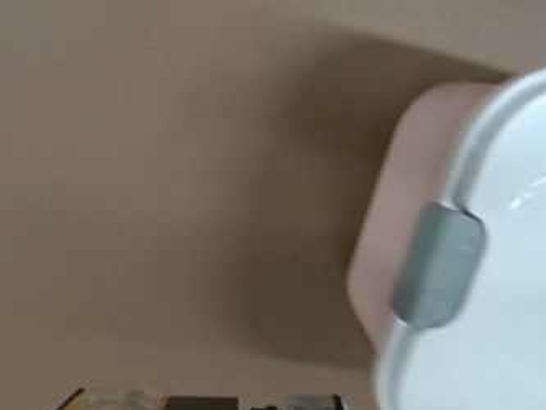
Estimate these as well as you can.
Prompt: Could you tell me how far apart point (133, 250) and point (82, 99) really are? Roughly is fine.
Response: 11 cm

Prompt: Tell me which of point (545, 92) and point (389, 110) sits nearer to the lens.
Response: point (545, 92)

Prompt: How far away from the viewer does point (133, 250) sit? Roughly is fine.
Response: 46 cm

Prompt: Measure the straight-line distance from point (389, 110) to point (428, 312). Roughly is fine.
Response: 18 cm

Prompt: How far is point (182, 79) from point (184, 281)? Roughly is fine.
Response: 15 cm

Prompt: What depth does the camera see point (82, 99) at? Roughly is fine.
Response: 42 cm

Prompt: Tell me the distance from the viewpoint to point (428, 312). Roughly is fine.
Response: 34 cm

